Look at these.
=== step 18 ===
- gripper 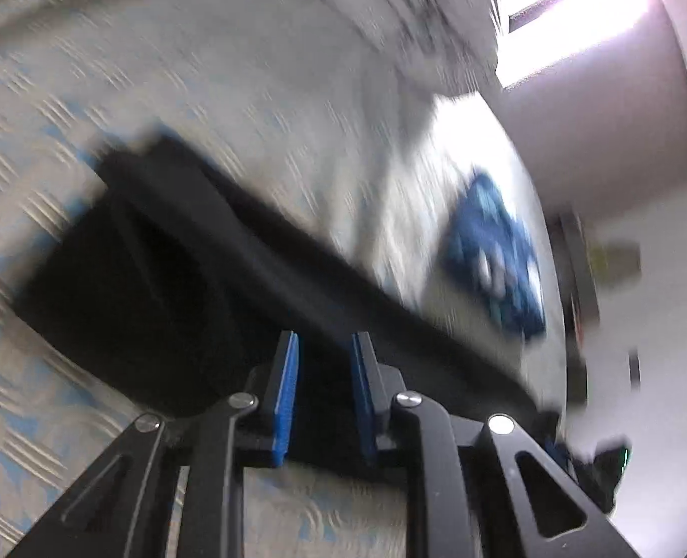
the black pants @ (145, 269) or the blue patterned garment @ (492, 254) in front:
The black pants
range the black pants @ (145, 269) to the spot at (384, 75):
47.7 centimeters
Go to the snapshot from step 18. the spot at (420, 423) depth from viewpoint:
6.9 centimeters
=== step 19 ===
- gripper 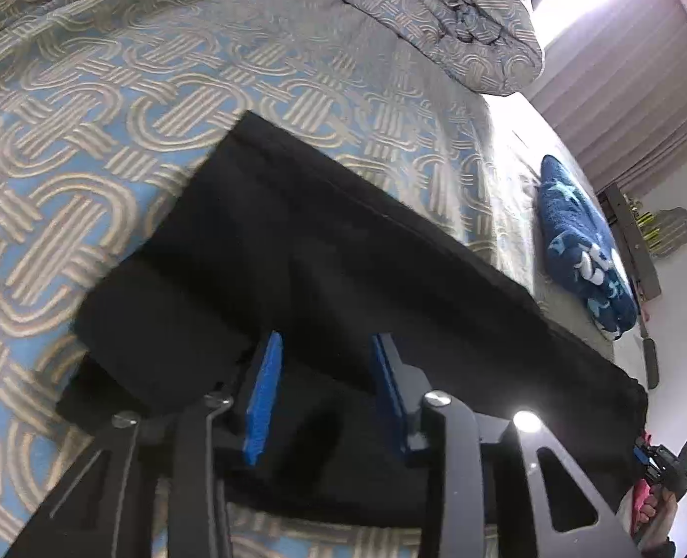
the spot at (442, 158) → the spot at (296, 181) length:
16.9 centimeters
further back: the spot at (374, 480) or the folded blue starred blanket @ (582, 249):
The folded blue starred blanket @ (582, 249)
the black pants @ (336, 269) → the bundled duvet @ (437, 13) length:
55.3 centimeters
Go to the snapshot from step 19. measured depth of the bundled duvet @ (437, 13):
38.0 centimeters
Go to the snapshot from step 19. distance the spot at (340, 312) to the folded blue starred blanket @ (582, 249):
29.4 centimeters
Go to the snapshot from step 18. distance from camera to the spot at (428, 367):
28.9 centimeters
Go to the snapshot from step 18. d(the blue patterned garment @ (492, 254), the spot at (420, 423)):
33.0 centimeters
